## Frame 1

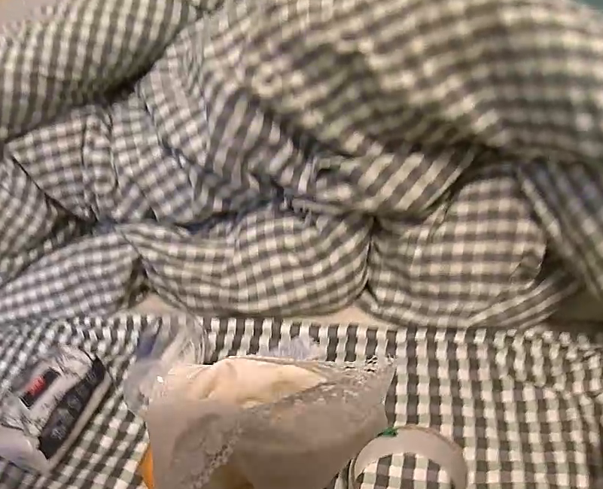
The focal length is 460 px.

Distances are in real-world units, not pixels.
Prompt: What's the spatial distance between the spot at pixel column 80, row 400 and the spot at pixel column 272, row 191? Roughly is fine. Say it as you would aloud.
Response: twenty-six centimetres

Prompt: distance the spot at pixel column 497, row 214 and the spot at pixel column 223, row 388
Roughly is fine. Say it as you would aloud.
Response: thirty-four centimetres

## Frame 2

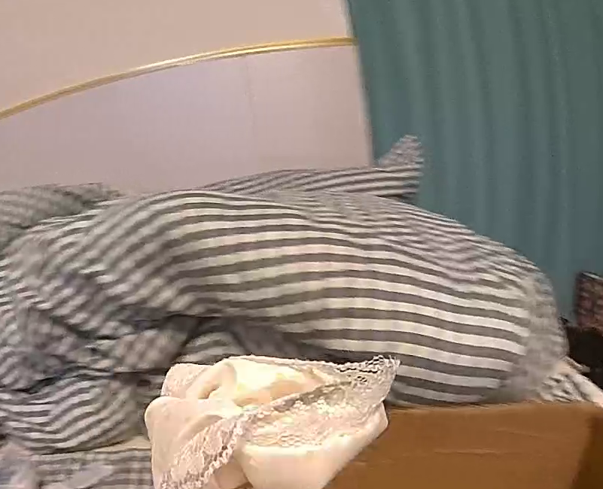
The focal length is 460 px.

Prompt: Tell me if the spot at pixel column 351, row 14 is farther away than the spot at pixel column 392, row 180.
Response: yep

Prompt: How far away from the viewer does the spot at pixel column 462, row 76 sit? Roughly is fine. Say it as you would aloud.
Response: one hundred forty-three centimetres

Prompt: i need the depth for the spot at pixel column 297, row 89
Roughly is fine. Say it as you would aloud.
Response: one hundred thirty-four centimetres

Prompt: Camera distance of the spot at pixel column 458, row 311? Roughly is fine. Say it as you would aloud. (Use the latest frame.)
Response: forty centimetres

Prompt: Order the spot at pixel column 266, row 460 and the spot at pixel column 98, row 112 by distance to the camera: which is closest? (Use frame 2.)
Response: the spot at pixel column 266, row 460

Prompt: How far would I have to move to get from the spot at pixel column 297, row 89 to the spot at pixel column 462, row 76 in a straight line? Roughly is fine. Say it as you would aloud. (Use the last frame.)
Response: fifty-six centimetres

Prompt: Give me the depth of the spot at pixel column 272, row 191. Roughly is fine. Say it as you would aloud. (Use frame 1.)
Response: forty-four centimetres

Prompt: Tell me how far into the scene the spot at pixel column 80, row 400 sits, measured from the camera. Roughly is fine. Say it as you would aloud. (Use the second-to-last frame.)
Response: thirty-six centimetres

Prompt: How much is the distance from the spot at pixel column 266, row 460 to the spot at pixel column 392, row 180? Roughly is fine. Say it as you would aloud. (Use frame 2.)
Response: ninety-four centimetres

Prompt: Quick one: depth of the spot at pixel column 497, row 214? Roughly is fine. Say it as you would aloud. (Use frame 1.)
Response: thirty-nine centimetres

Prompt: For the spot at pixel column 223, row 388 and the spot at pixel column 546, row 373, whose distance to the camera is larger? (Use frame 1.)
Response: the spot at pixel column 546, row 373

